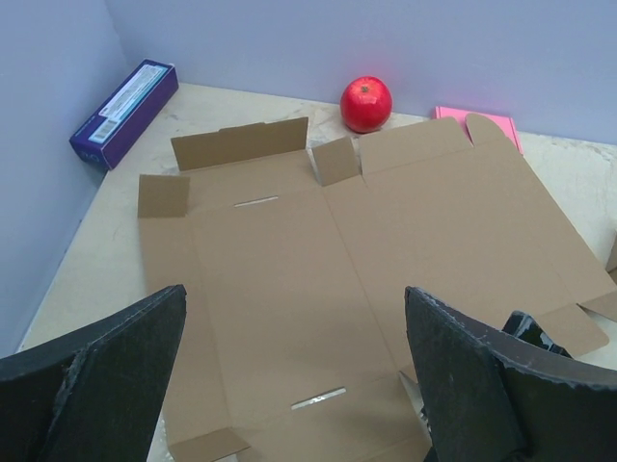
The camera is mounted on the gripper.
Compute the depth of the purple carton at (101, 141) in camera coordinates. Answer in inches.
Approximately 18.6in

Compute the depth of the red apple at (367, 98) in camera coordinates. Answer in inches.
Approximately 21.0in

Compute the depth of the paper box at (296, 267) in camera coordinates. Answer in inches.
Approximately 17.9in

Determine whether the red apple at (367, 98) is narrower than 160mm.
Yes

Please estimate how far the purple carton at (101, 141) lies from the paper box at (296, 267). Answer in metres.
Approximately 0.294m

